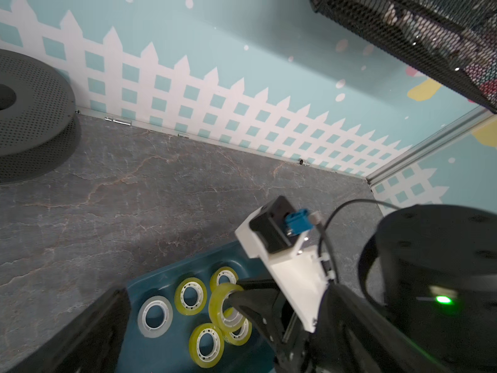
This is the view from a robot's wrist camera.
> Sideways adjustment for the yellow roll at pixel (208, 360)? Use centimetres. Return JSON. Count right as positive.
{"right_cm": -2.2}
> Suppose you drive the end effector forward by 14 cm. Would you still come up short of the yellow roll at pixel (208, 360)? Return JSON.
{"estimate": false}
